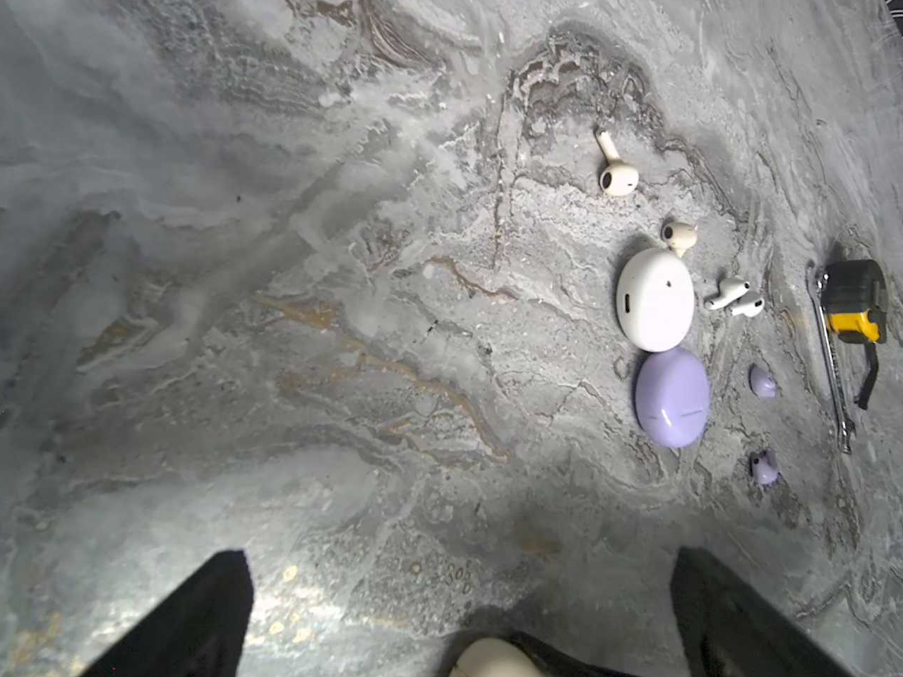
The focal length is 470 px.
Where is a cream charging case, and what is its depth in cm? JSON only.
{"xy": [654, 295], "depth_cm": 22.9}
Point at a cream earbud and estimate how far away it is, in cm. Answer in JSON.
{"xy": [620, 174], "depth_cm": 22.7}
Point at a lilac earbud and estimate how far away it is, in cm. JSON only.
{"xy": [767, 474], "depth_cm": 32.1}
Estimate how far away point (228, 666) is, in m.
0.089
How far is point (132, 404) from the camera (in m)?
0.124
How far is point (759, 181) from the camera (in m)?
0.341
